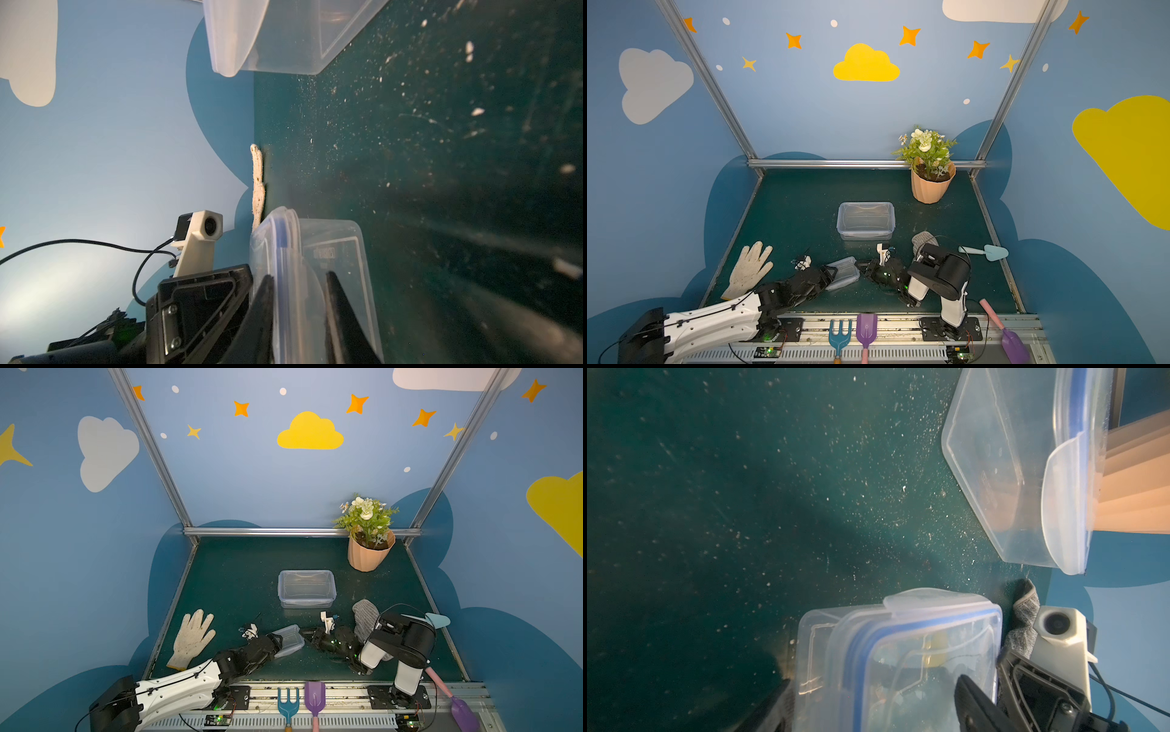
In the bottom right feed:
<question>my fingertips and the small box at <807, 639>: how far apart?</question>
<answer>3.9 centimeters.</answer>
